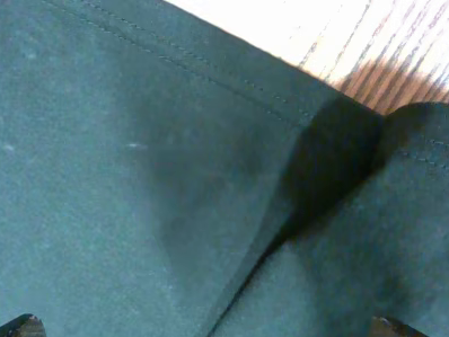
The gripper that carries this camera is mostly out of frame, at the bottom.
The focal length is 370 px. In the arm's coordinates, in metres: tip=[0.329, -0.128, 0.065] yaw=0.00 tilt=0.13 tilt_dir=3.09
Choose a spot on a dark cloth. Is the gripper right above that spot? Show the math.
Dark cloth: at (120, 182)
Spot straight below the gripper: (226, 214)
Offset right in the picture ≈ -0.048 m
Offset up in the picture ≈ 0.012 m
Picture right, in the arm's axes = (cos(yaw), sin(yaw)) = (cos(0.00), sin(0.00)) = (1.000, 0.000)
Picture up, in the arm's axes = (-sin(yaw), cos(yaw)) = (0.000, 1.000)
Move = offset right × picture right + offset up × picture up = -0.048 × (1.000, 0.000) + 0.012 × (0.000, 1.000) = (-0.048, 0.012) m
Target = tip + move = (0.329, -0.128) + (-0.048, 0.012) = (0.281, -0.116) m
Distance to move = √((-0.048)² + 0.012²) = 0.049 m
Lined up (within 0.02 m)? 0.049 ≥ 0.02, so no
